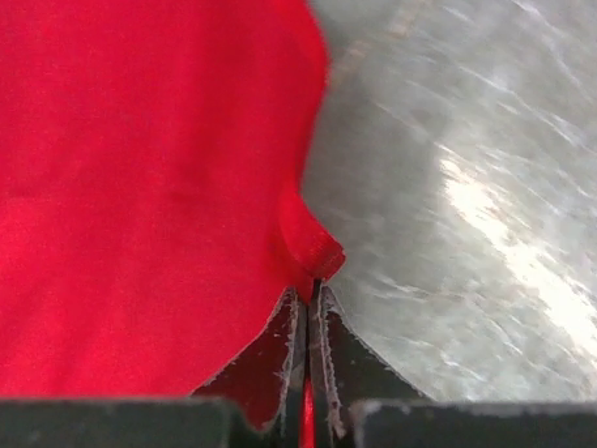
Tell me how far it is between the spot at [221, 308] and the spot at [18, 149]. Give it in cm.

7.9 cm

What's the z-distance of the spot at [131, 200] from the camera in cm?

17.3 cm

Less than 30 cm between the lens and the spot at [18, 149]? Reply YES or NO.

YES

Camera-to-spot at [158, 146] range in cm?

16.9 cm

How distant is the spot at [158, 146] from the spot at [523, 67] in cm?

10.7 cm

